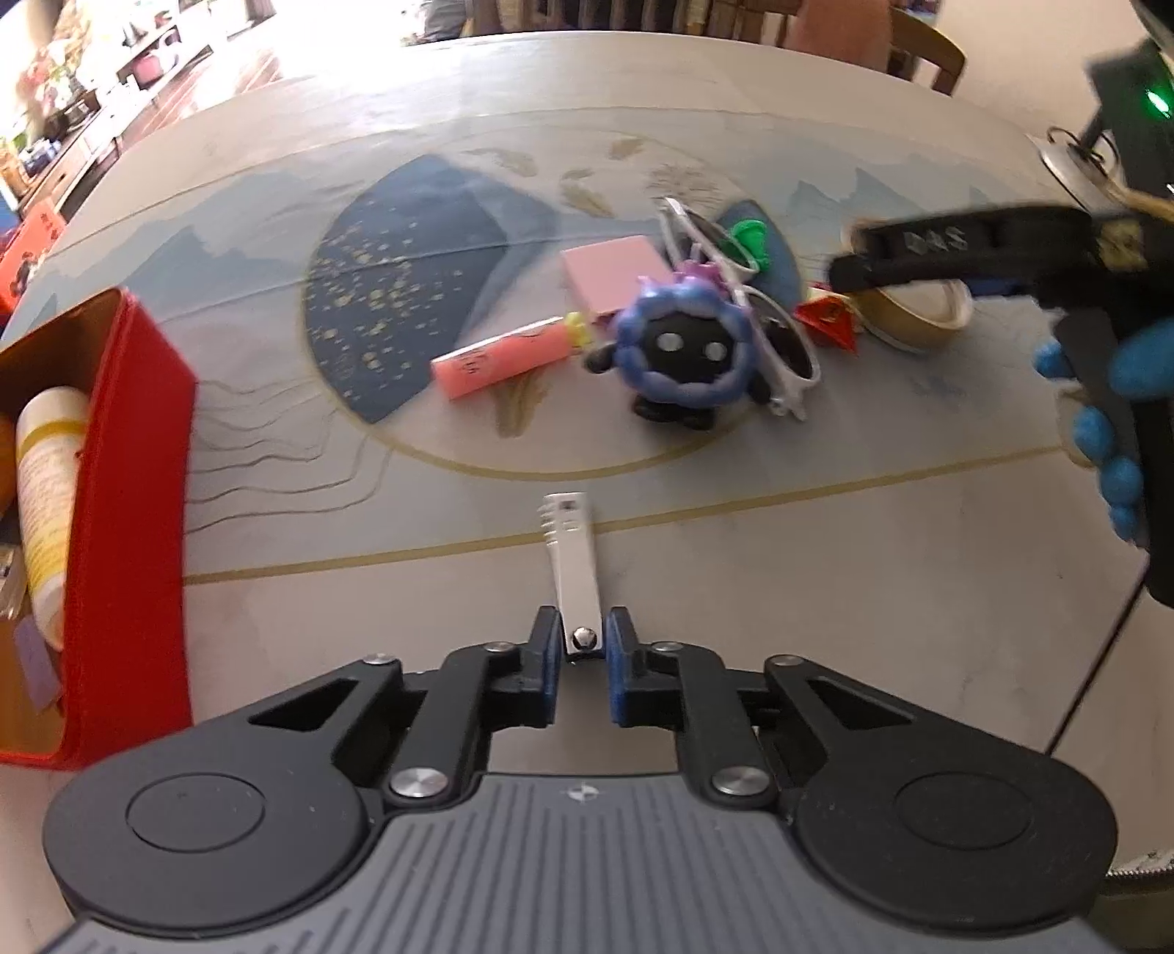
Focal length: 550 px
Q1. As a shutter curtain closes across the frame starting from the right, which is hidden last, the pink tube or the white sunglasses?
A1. the pink tube

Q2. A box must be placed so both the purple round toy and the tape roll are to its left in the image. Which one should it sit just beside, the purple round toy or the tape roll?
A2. the tape roll

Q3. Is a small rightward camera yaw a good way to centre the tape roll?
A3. yes

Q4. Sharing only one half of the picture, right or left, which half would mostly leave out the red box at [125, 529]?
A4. right

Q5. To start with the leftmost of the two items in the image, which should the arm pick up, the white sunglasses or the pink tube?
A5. the pink tube

